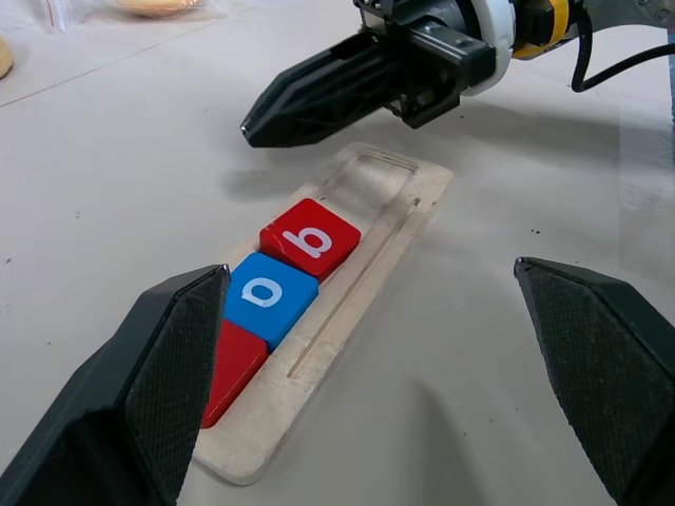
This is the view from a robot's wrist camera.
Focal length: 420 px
<question>Depth order question: does point (440, 342) come after point (658, 225) going away from the camera? Yes or no?</question>
<answer>No</answer>
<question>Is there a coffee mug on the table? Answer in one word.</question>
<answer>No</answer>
<question>How far does the long pale wooden tray at (371, 276) lie from the point of view of this shot?</question>
<answer>Approx. 17.0 centimeters</answer>
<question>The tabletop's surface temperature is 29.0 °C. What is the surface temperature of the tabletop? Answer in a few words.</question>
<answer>29.0 °C</answer>
<question>Along the viewing direction, how far away is point (168, 353)?</question>
<answer>Approx. 6.8 centimeters</answer>
<question>Of point (147, 480) and point (328, 156), is the latter farther from the camera? Yes or no?</question>
<answer>Yes</answer>
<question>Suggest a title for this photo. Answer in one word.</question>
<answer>Spelling</answer>
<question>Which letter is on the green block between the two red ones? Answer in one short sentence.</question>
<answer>The block between the two red ones is blue, not green, and it shows the letter a.</answer>
